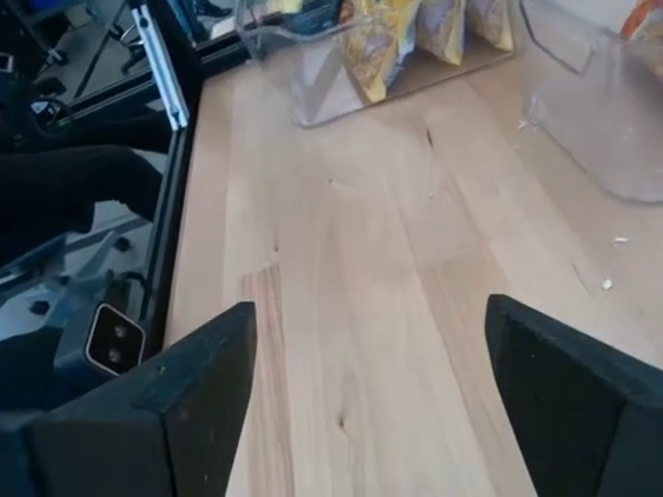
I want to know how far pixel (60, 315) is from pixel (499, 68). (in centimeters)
About 161.4 centimeters, straight-line.

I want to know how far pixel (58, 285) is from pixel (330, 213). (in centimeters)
About 148.1 centimeters, straight-line.

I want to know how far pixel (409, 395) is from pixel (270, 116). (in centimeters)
About 33.6 centimeters, straight-line.

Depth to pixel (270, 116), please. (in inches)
18.5 inches from the camera.

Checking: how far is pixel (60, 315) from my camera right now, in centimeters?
I'd say 152.4 centimeters.

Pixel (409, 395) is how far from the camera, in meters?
About 0.231 meters.

